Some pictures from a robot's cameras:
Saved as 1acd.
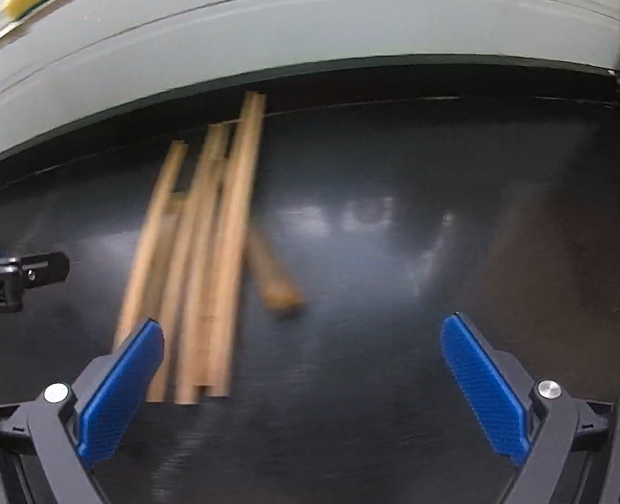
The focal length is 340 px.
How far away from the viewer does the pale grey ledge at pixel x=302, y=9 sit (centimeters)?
It's about 22.6 centimeters away.
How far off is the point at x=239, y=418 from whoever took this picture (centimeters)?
Around 17.4 centimeters.
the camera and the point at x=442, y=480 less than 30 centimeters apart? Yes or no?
yes
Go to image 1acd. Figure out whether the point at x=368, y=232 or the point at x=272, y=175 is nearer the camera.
Pretty sure it's the point at x=368, y=232.
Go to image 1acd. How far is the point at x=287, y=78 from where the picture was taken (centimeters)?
26.9 centimeters or so.
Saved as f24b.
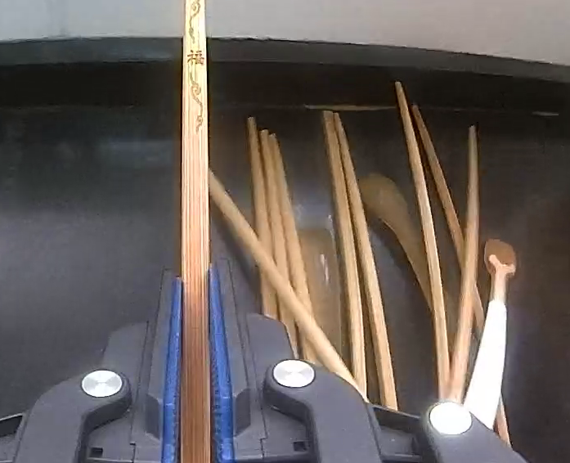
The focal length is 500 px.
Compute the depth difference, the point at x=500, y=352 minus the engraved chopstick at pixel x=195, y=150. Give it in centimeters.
Roughly 13.8 centimeters.
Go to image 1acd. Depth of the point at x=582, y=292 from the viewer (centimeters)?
Close to 17.9 centimeters.
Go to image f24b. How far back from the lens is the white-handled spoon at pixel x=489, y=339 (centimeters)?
Close to 27.6 centimeters.
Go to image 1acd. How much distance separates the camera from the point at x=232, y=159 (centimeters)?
26.0 centimeters, roughly.
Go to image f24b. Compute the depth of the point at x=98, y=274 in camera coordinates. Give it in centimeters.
The depth is 24.6 centimeters.
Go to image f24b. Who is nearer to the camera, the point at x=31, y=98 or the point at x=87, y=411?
It's the point at x=87, y=411.
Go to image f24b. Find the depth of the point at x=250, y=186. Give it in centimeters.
Maybe 29.3 centimeters.
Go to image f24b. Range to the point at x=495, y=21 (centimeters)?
It's about 28.2 centimeters away.
